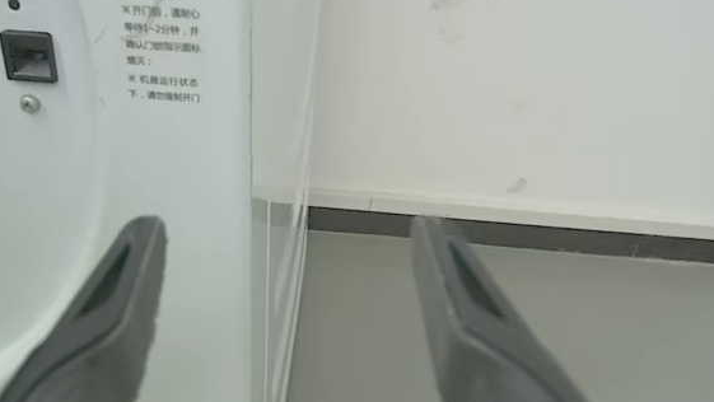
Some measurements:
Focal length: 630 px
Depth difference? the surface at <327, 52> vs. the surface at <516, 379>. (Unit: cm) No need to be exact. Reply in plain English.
Compared with the surface at <516, 379>, the surface at <327, 52> is farther from the lens by 76 cm.
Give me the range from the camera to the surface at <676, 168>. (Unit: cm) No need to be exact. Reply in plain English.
The depth of the surface at <676, 168> is 92 cm.
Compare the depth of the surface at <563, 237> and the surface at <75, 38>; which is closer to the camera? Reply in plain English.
In the depth comparison of the surface at <563, 237> and the surface at <75, 38>, the closer one is the surface at <75, 38>.
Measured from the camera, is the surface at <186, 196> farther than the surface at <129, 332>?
yes
